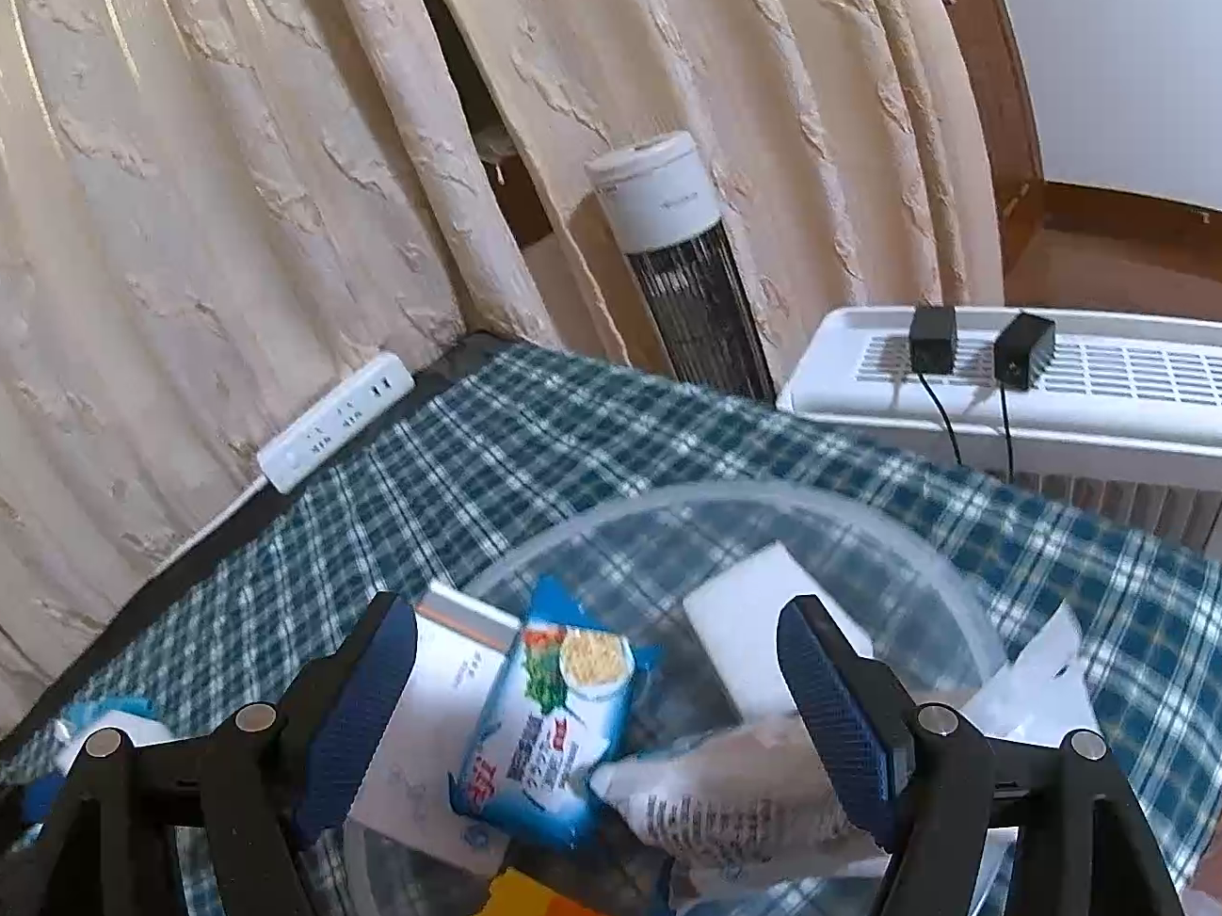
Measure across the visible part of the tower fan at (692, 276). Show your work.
Real span ~ 11.0 cm
Edges: (644, 297), (734, 259)
Apparent span = sqrt((734 - 644)**2 + (297 - 259)**2) = 98 px
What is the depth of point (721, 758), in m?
0.124
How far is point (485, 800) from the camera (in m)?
0.154
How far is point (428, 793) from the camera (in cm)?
16.5
